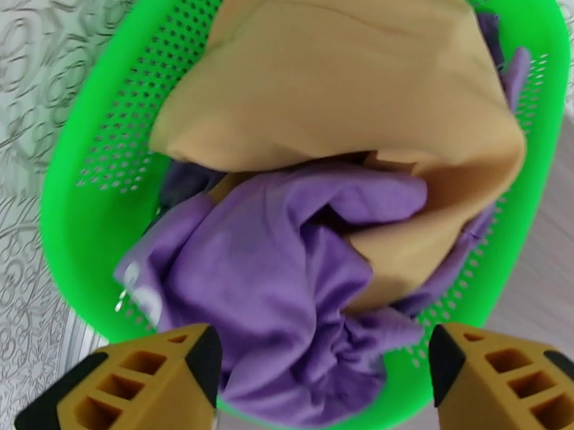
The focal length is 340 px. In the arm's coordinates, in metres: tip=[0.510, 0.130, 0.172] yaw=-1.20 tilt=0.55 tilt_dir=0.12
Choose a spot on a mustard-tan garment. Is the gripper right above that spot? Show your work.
Mustard-tan garment: at (343, 71)
Spot straight below the gripper: (301, 306)
Gap right in the image ~ 0.023 m
Gap up in the image ~ 0.110 m
Image right, in the arm's axes = (cos(yaw), sin(yaw)) = (cos(-1.20), sin(-1.20)) = (0.362, -0.932)
Image up, in the arm's axes = (-sin(yaw), cos(yaw)) = (0.932, 0.362)
Move = gap right * image right + gap up * image up = 0.023 * (0.362, -0.932) + 0.110 * (0.932, 0.362) = (0.111, 0.018) m
New position = tip + move = (0.510, 0.130) + (0.111, 0.018) = (0.621, 0.148) m
Length of the move = sqrt(0.111**2 + 0.018**2) = 0.112 m
Lined up (within 0.02 m)? 0.112 >= 0.02, so no
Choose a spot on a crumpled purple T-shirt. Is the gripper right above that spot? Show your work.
Crumpled purple T-shirt: at (280, 270)
Spot straight below the gripper: (301, 306)
Gap right in the image ~ -0.009 m
Gap up in the image ~ 0.016 m
Image right, in the arm's axes = (cos(yaw), sin(yaw)) = (cos(-1.20), sin(-1.20)) = (0.362, -0.932)
Image up, in the arm's axes = (-sin(yaw), cos(yaw)) = (0.932, 0.362)
Move = gap right * image right + gap up * image up = -0.009 * (0.362, -0.932) + 0.016 * (0.932, 0.362) = (0.012, 0.014) m
New position = tip + move = (0.510, 0.130) + (0.012, 0.014) = (0.522, 0.144) m
Length of the move = sqrt(0.012**2 + 0.014**2) = 0.018 m
Lined up (within 0.02 m)? 0.018 < 0.02, so yes
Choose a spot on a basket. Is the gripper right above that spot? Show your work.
Basket: at (81, 191)
Spot straight below the gripper: (301, 306)
Gap right in the image ~ -0.122 m
Gap up in the image ~ 0.048 m
Image right, in the arm's axes = (cos(yaw), sin(yaw)) = (cos(-1.20), sin(-1.20)) = (0.362, -0.932)
Image up, in the arm's axes = (-sin(yaw), cos(yaw)) = (0.932, 0.362)
Move = gap right * image right + gap up * image up = -0.122 * (0.362, -0.932) + 0.048 * (0.932, 0.362) = (0.001, 0.131) m
New position = tip + move = (0.510, 0.130) + (0.001, 0.131) = (0.511, 0.261) m
Length of the move = sqrt(0.001**2 + 0.131**2) = 0.131 m
Lined up (within 0.02 m)? 0.131 >= 0.02, so no
